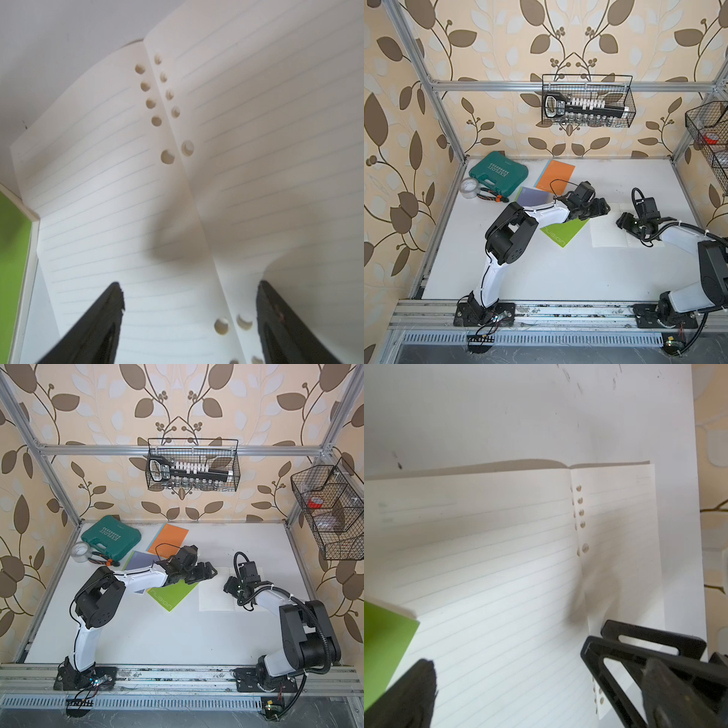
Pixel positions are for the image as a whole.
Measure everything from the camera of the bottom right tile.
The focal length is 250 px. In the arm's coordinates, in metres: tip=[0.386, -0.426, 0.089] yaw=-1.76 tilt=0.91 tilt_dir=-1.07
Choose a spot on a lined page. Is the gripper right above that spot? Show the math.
Lined page: at (492, 559)
Spot straight below the gripper: (461, 632)
Offset right in the picture ≈ 0.020 m
Offset up in the picture ≈ 0.036 m
Picture right, in the arm's axes = (cos(yaw), sin(yaw)) = (cos(-1.76), sin(-1.76)) = (-0.188, -0.982)
Picture up, in the arm's axes = (-sin(yaw), cos(yaw)) = (0.982, -0.188)
Move = offset right × picture right + offset up × picture up = 0.020 × (-0.188, -0.982) + 0.036 × (0.982, -0.188) = (0.032, -0.026) m
New position = tip + move = (0.386, -0.426) + (0.032, -0.026) = (0.418, -0.452) m
Length of the move = √(0.032² + (-0.026)²) = 0.041 m
Lined up (within 0.02 m)? 0.041 ≥ 0.02, so no
